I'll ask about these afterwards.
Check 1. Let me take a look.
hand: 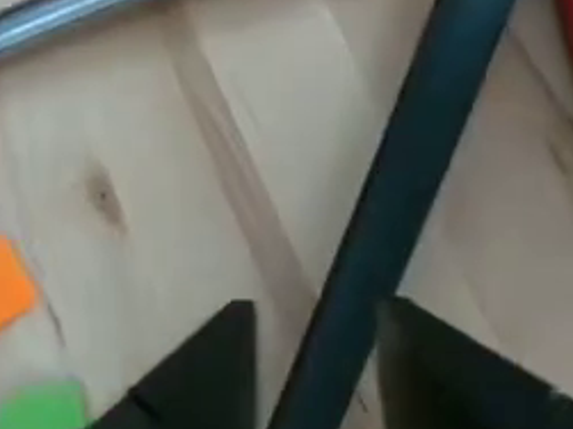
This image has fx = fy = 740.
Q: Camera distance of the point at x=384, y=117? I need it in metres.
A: approximately 0.240 m
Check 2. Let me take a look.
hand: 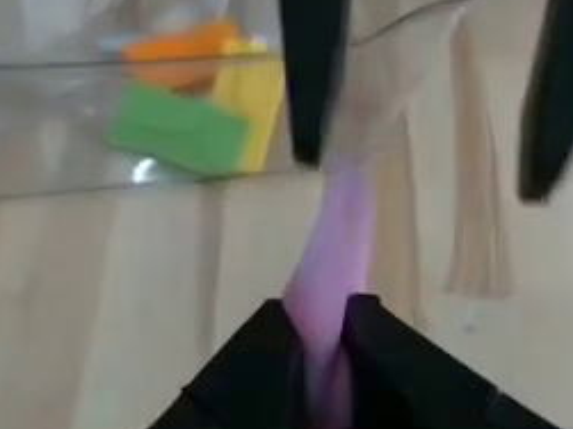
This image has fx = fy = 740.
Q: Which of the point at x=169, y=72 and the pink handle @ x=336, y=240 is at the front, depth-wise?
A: the pink handle @ x=336, y=240
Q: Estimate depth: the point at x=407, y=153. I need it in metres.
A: approximately 0.363 m
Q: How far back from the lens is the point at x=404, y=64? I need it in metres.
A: approximately 0.298 m
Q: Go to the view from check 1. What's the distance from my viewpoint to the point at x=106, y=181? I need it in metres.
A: approximately 0.235 m
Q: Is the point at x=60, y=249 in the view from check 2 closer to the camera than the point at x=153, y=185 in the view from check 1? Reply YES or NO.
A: NO
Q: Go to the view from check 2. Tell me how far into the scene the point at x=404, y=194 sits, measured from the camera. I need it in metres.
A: approximately 0.349 m
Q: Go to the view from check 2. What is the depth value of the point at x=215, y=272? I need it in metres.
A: approximately 0.308 m
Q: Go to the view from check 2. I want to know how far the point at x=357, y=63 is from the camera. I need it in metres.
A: approximately 0.282 m
